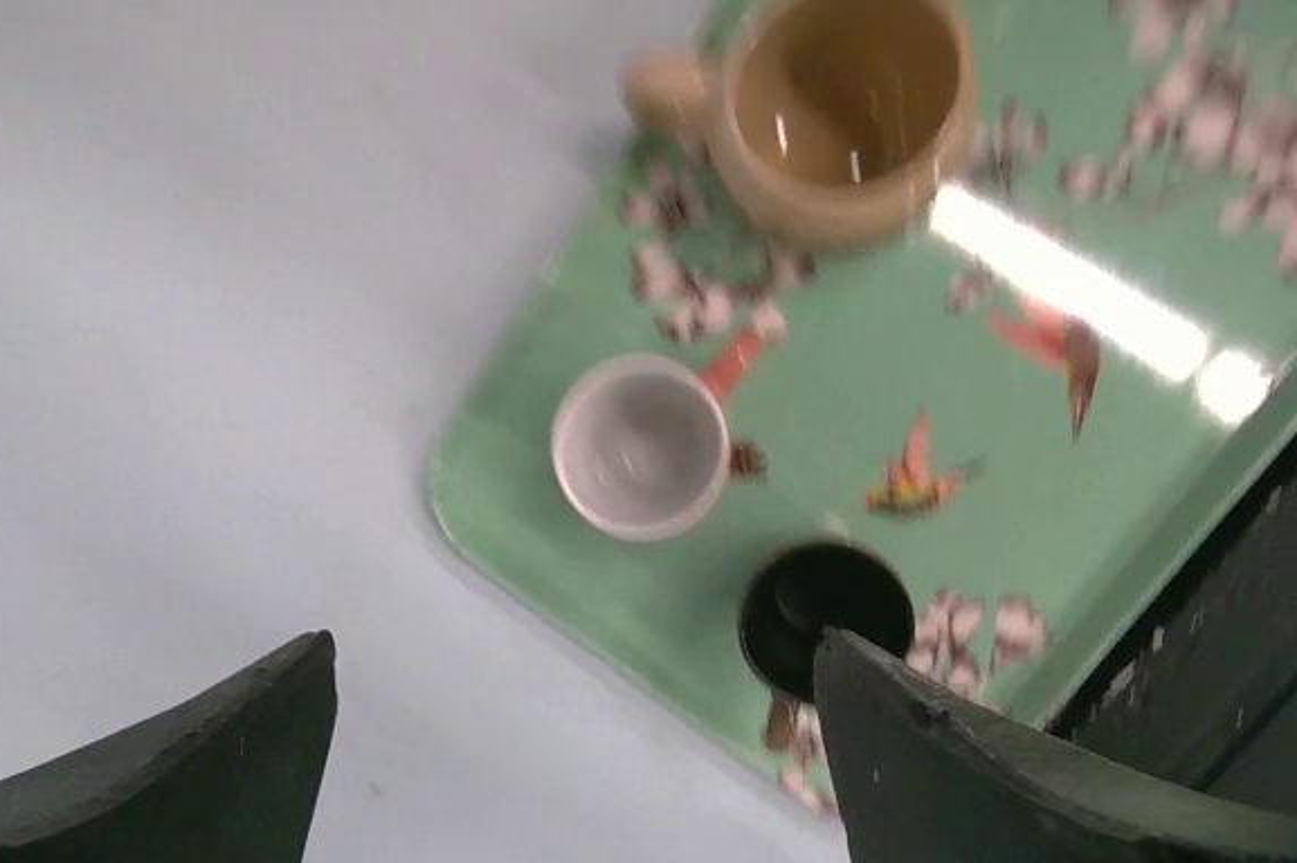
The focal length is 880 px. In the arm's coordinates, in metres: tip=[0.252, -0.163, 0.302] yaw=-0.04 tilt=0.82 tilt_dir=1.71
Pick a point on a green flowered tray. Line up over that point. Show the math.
Green flowered tray: at (1125, 196)
Where the gripper would land: (696, 534)
Offset right in the picture ~ 0.186 m
Offset up in the picture ~ 0.148 m
Picture right, in the arm's axes = (cos(yaw), sin(yaw)) = (cos(-0.04), sin(-0.04)) = (0.999, -0.040)
Picture up, in the arm's axes = (-sin(yaw), cos(yaw)) = (0.040, 0.999)
Move = offset right * picture right + offset up * picture up = 0.186 * (0.999, -0.040) + 0.148 * (0.040, 0.999) = (0.192, 0.140) m
Target = tip + move = (0.252, -0.163) + (0.192, 0.140) = (0.444, -0.023) m
Distance to move = sqrt(0.192**2 + 0.140**2) = 0.238 m
Lined up before the move (within 0.02 m)? 0.238 >= 0.02, so no
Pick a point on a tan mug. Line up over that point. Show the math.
Tan mug: at (835, 117)
Where the gripper would land: (696, 534)
Offset right in the picture ~ 0.064 m
Offset up in the picture ~ 0.188 m
Picture right, in the arm's axes = (cos(yaw), sin(yaw)) = (cos(-0.04), sin(-0.04)) = (0.999, -0.040)
Picture up, in the arm's axes = (-sin(yaw), cos(yaw)) = (0.040, 0.999)
Move = offset right * picture right + offset up * picture up = 0.064 * (0.999, -0.040) + 0.188 * (0.040, 0.999) = (0.071, 0.185) m
Target = tip + move = (0.252, -0.163) + (0.071, 0.185) = (0.323, 0.022) m
Distance to move = sqrt(0.071**2 + 0.185**2) = 0.198 m
Lined up before the move (within 0.02 m)? 0.198 >= 0.02, so no
